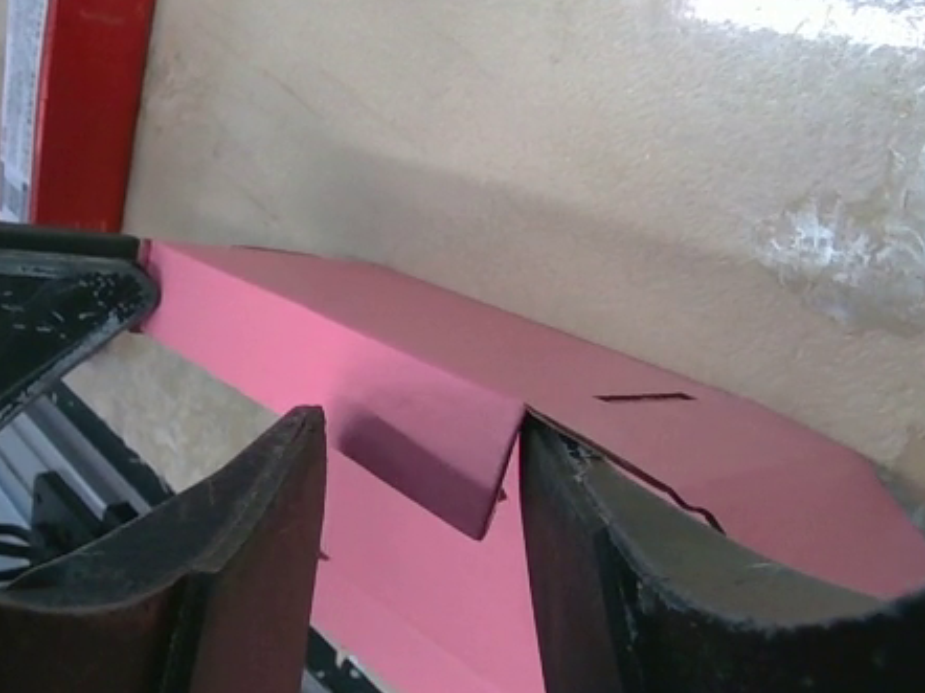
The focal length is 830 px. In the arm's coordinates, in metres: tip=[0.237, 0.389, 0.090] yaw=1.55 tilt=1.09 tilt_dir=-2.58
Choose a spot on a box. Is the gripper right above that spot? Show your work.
Box: at (80, 3)
Spot straight below the gripper: (417, 423)
Error right in the picture ≈ -0.228 m
Error up in the picture ≈ 0.139 m
Picture right, in the arm's axes = (cos(yaw), sin(yaw)) = (cos(1.55), sin(1.55)) = (0.021, 1.000)
Picture up, in the arm's axes = (-sin(yaw), cos(yaw)) = (-1.000, 0.021)
Move = error right × picture right + error up × picture up = -0.228 × (0.021, 1.000) + 0.139 × (-1.000, 0.021) = (-0.144, -0.225) m
New position = tip + move = (0.237, 0.389) + (-0.144, -0.225) = (0.093, 0.164) m
Length of the move = √((-0.144)² + (-0.225)²) = 0.267 m
Lined up (within 0.02 m)? 0.267 ≥ 0.02, so no
